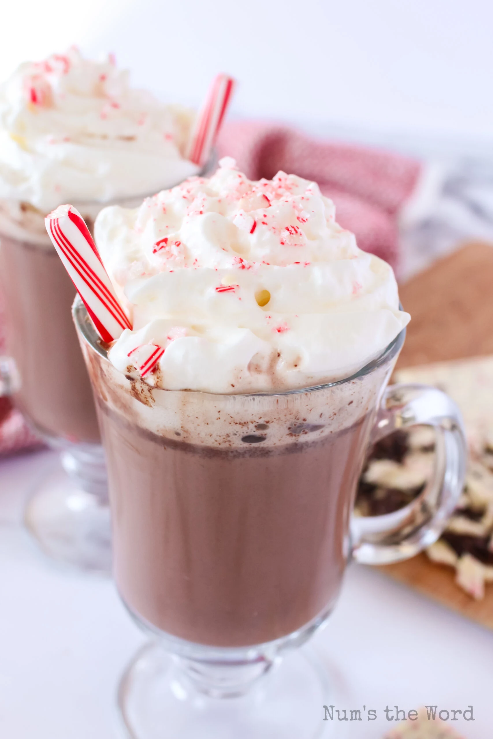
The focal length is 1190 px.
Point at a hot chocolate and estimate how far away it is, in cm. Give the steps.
Position in the image: (200, 414)
Edge pixels: (225, 643), (233, 162)
Size in the image = sqrt((233 - 225)^2 + (643 - 162)^2) = 481 px
Physical size ≈ 11.6 cm
Distance from the camera = focal length * physical size / size in the image = 1190 * 11.6 / 481 = 28.7 cm
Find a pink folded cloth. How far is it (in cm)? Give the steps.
Position in the image: (336, 177)
Edge pixels: (225, 125), (399, 209)
Size in the image = sqrt((399 - 225)^2 + (209 - 125)^2) = 193 px
Physical size ≈ 9.8 cm
Distance from the camera = focal length * physical size / size in the image = 1190 * 9.8 / 193 = 60.4 cm
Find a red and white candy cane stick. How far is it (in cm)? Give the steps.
Position in the image: (87, 270)
Edge pixels: (56, 208), (117, 337)
Size in the image = sqrt((117 - 56)^2 + (337 - 208)^2) = 143 px
Physical size ≈ 3.3 cm
Distance from the camera = focal length * physical size / size in the image = 1190 * 3.3 / 143 = 27.5 cm
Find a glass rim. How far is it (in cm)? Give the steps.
Position in the image: (367, 369)
Edge pixels: (77, 330), (388, 360)
Size in the image = sqrt((388 - 77)^2 + (360 - 330)^2) = 312 px
Physical size ≈ 7.5 cm
Distance from the camera = focal length * physical size / size in the image = 1190 * 7.5 / 312 = 28.6 cm
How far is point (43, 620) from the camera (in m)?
0.38
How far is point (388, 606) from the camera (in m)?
0.38
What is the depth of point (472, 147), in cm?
76.2
